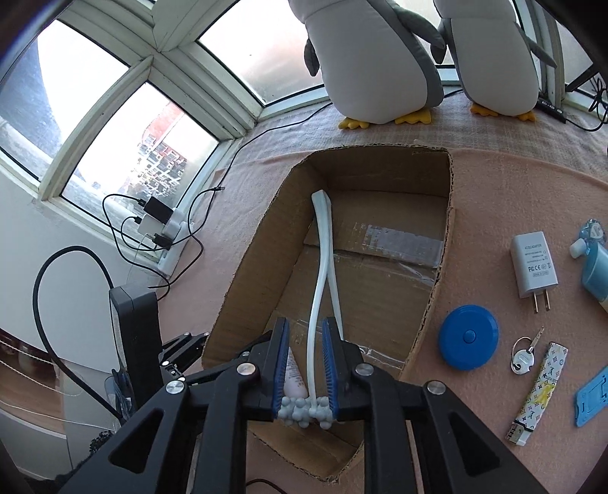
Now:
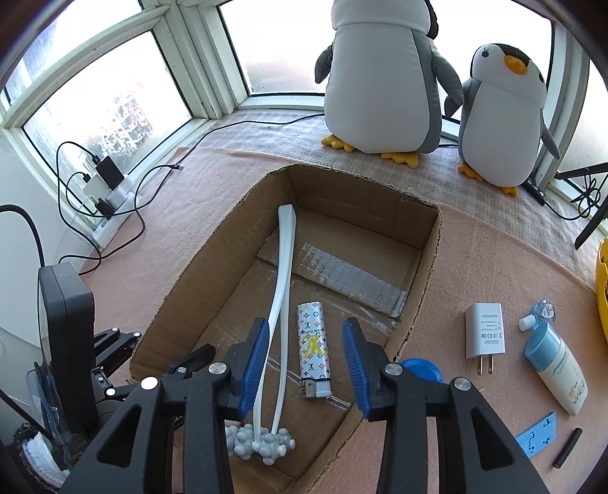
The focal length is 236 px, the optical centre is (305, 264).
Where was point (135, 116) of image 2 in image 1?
[169, 157]
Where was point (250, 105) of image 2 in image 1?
[268, 115]
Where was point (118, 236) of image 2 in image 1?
[181, 261]
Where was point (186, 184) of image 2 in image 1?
[230, 201]
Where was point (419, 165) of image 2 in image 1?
[433, 119]
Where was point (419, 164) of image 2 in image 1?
[433, 118]
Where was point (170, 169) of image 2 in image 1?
[213, 192]
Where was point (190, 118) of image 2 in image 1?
[218, 143]
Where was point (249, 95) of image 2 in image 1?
[263, 106]
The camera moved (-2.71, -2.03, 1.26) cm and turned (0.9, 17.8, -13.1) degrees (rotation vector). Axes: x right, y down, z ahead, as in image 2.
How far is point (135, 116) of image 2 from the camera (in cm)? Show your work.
Match in image 1: (169, 157)
Lens distortion: too large to triangulate
Depth by eye ≈ 34.5 cm
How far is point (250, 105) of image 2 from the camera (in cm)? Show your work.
Match in image 1: (268, 115)
Lens distortion: too large to triangulate
Depth by eye ≈ 46.3 cm
